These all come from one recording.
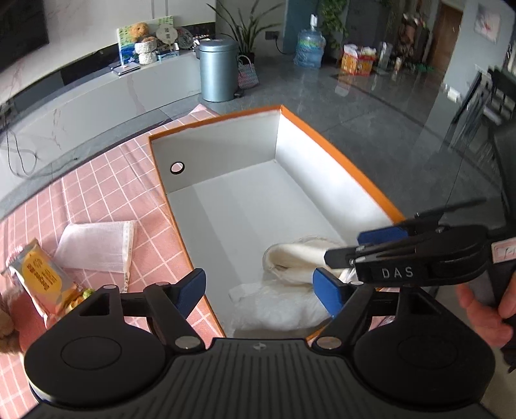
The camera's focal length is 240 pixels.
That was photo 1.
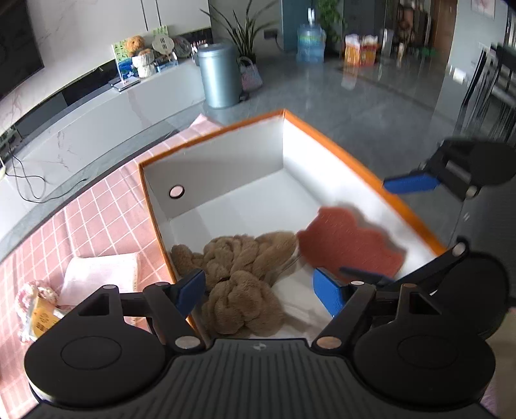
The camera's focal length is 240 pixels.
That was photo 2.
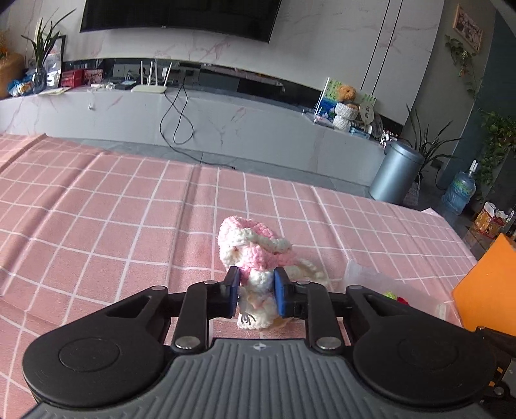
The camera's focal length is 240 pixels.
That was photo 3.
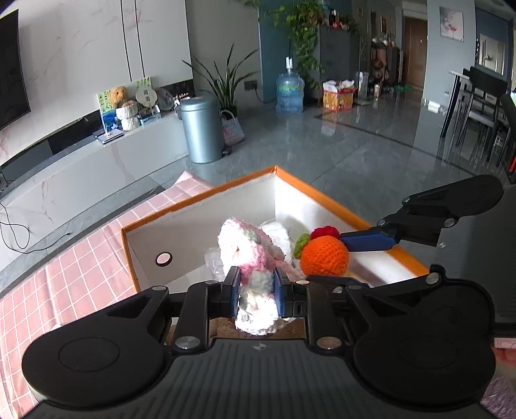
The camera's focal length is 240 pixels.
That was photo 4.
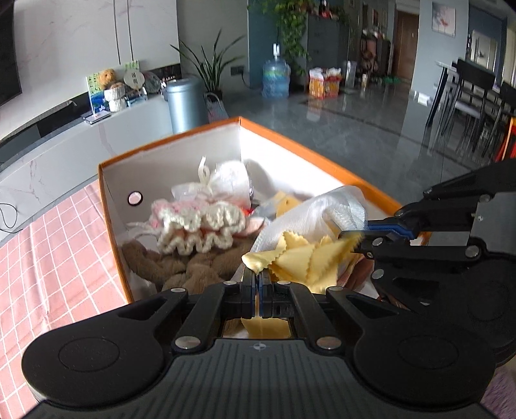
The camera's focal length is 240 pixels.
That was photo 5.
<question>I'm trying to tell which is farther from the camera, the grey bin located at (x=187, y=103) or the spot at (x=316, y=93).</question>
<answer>The spot at (x=316, y=93) is further.</answer>
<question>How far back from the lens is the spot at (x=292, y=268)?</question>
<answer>It's roughly 14.0 cm from the lens.</answer>
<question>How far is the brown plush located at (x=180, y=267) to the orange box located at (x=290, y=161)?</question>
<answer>The distance is about 18.1 cm.</answer>
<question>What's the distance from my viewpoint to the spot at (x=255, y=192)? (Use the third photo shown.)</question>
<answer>The camera is 33.2 cm from the spot at (x=255, y=192).</answer>
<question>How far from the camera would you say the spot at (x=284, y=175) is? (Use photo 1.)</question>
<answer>41.3 cm, roughly.</answer>
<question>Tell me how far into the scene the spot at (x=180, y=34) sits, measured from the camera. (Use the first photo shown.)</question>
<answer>It's 123.9 cm away.</answer>
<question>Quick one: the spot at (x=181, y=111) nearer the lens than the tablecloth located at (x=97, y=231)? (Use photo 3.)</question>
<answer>No.</answer>
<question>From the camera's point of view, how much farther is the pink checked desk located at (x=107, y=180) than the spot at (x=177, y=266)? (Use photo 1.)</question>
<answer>About 9.1 cm further away.</answer>
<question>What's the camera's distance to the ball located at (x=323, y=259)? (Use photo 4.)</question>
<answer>Somewhere near 17.6 cm.</answer>
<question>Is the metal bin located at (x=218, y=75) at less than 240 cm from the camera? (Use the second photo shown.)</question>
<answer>Yes.</answer>
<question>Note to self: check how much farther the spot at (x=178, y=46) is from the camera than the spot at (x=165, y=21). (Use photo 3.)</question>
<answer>That's about 18.9 cm.</answer>
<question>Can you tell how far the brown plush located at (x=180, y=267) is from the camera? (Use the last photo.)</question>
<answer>19.0 cm, roughly.</answer>
